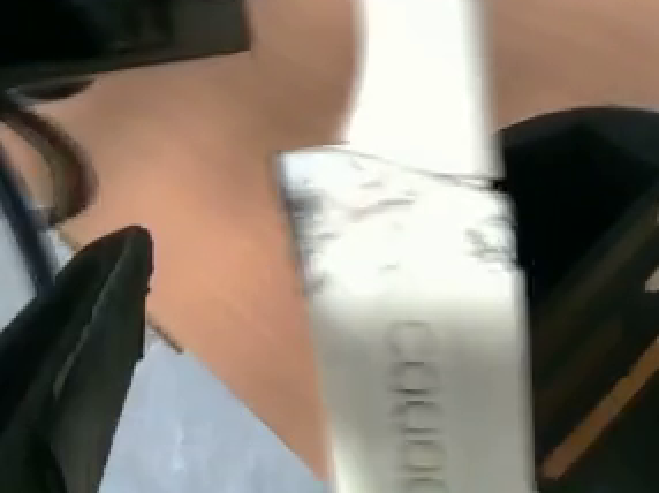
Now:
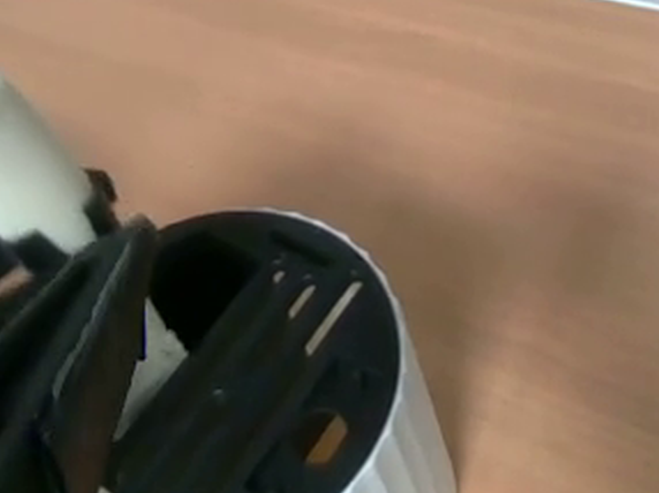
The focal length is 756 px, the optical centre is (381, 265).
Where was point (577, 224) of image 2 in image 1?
out of view
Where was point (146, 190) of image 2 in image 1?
hidden
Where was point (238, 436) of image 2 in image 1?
[623, 360]
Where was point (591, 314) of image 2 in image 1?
out of view
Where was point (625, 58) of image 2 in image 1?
out of view
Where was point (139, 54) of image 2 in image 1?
out of view
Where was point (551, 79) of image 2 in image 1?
out of view
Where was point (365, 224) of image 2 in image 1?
out of view
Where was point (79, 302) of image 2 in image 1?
on the gripper
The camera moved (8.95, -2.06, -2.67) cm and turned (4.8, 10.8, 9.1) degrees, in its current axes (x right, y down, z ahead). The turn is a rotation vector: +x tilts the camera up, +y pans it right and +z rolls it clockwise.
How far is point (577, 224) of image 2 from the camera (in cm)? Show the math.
Match in image 1: out of view, so can't triangulate
Depth ≈ 56.2 cm
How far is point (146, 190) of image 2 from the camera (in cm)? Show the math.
Match in image 1: hidden, so can't triangulate
Depth ≈ 65.0 cm
